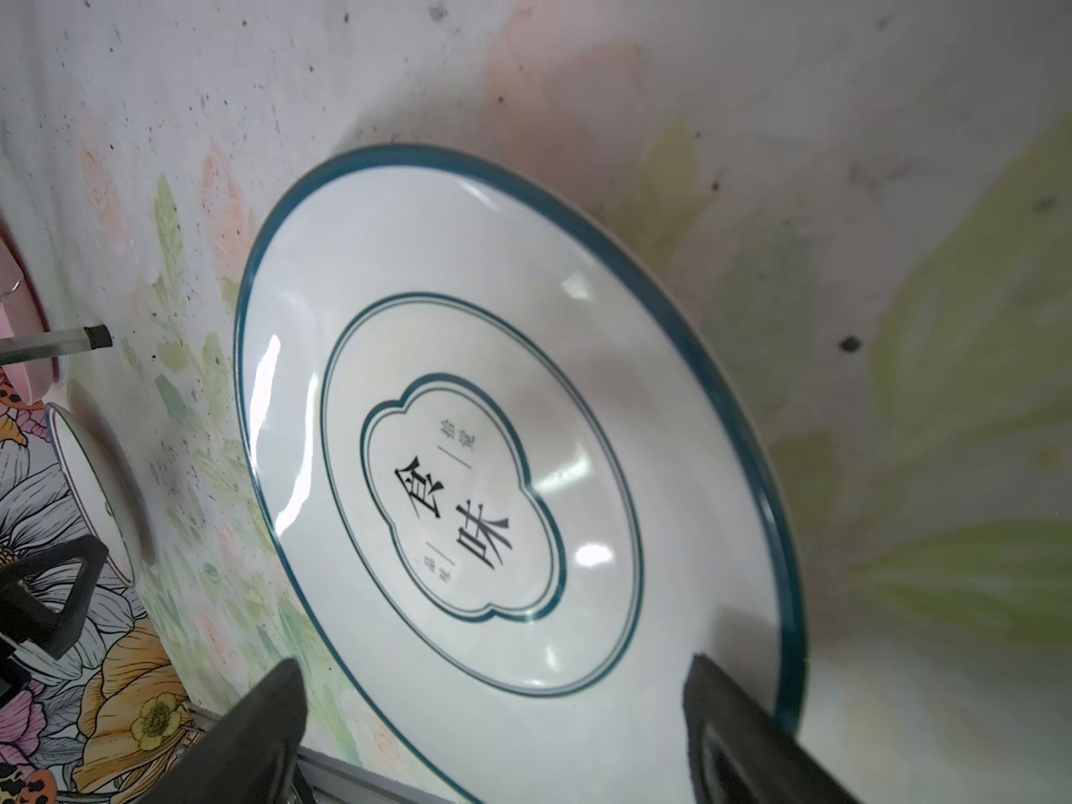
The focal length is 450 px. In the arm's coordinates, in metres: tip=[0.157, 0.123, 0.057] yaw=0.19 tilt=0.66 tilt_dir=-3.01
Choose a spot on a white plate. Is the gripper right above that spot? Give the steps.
White plate: pixel (512, 481)
Where the gripper would land: (577, 572)
Gap right in the picture ≈ -0.022 m
Gap up in the picture ≈ 0.018 m
Picture right, in the arm's axes = (cos(yaw), sin(yaw)) = (cos(0.19), sin(0.19)) = (0.982, 0.189)
Picture up, in the arm's axes = (-sin(yaw), cos(yaw)) = (-0.189, 0.982)
Move = gap right · picture right + gap up · picture up = -0.022 · (0.982, 0.189) + 0.018 · (-0.189, 0.982) = (-0.025, 0.014) m
Goal = tip + move = (0.157, 0.123) + (-0.025, 0.014) = (0.132, 0.137) m
Distance to move = √((-0.025)² + 0.014²) = 0.029 m
Lined up (within 0.02 m)? 0.029 ≥ 0.02, so no
